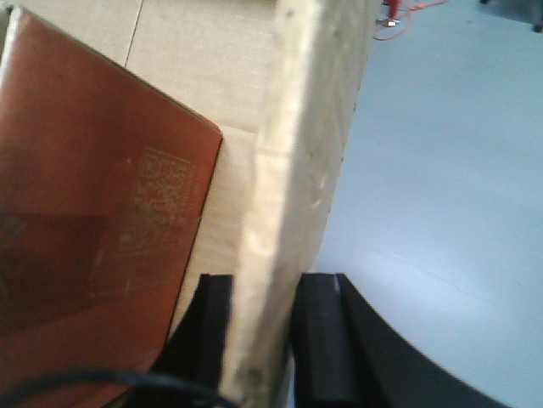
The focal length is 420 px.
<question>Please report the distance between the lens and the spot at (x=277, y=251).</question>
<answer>8.6 centimetres</answer>
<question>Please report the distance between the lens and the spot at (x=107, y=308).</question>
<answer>21.0 centimetres</answer>
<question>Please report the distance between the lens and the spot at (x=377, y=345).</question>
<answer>7.7 centimetres</answer>
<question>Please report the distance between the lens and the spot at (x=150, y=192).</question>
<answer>21.6 centimetres</answer>
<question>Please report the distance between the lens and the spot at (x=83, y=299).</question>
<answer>19.1 centimetres</answer>
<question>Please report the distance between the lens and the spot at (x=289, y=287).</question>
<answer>9.9 centimetres</answer>
